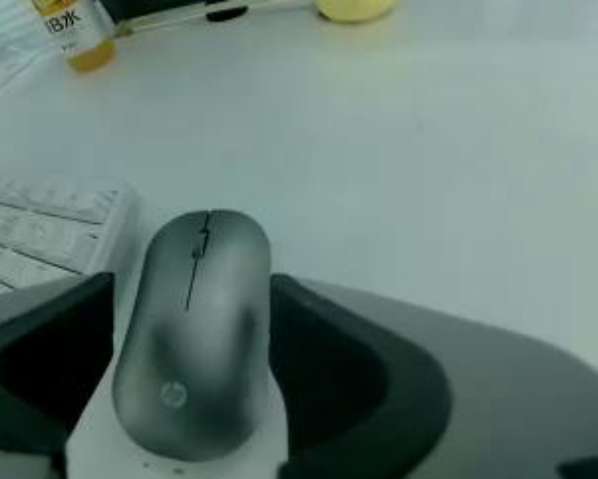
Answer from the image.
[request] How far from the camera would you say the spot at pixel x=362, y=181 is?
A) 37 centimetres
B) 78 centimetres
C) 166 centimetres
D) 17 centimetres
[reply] D
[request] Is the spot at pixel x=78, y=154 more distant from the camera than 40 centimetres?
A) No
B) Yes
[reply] A
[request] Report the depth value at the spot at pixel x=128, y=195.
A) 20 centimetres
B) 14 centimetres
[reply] B
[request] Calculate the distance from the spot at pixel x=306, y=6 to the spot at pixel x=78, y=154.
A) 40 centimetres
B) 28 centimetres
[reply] B
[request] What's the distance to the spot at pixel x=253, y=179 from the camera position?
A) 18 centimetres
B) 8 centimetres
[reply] A
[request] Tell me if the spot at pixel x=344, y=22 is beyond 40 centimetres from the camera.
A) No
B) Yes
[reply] A
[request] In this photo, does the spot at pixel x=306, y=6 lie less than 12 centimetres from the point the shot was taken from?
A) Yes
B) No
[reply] B
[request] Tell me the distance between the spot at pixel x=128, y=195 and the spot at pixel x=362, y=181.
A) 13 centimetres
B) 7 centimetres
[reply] A
